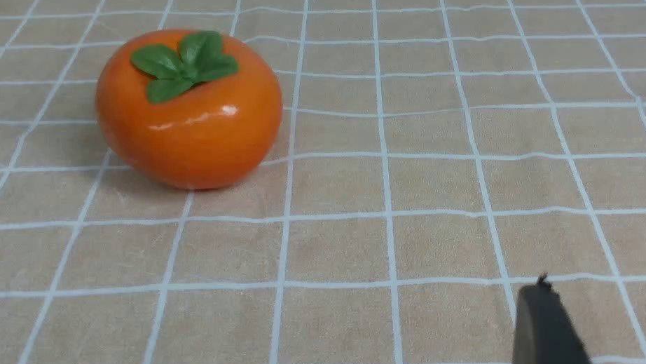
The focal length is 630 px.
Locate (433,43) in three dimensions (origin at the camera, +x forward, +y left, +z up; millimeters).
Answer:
(407, -71, 90)

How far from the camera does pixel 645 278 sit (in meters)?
0.263

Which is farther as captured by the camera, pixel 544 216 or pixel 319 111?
pixel 319 111

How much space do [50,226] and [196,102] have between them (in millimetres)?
93

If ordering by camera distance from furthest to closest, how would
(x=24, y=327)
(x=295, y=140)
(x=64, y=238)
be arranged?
(x=295, y=140)
(x=64, y=238)
(x=24, y=327)

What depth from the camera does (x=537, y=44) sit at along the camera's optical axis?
0.400 meters

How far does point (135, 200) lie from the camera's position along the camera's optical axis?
31.5cm

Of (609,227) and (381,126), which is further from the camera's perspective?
(381,126)

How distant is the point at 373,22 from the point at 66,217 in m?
0.233

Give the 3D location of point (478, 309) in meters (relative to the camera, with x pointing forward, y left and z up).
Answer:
(0.257, -0.064, -0.052)

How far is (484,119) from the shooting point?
34.7 centimetres

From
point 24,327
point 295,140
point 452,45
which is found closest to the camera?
point 24,327

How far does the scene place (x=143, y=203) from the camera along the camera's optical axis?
0.315m

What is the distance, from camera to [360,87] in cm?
37.5

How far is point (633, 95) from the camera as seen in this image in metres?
0.355

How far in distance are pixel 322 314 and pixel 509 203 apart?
106mm

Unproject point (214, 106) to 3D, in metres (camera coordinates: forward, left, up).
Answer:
(0.282, 0.047, 0.033)

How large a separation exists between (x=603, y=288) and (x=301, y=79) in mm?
209

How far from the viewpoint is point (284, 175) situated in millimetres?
321

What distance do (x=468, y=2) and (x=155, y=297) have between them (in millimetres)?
301

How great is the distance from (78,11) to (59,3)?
2.0 centimetres

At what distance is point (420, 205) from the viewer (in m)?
0.301

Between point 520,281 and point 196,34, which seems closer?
point 520,281
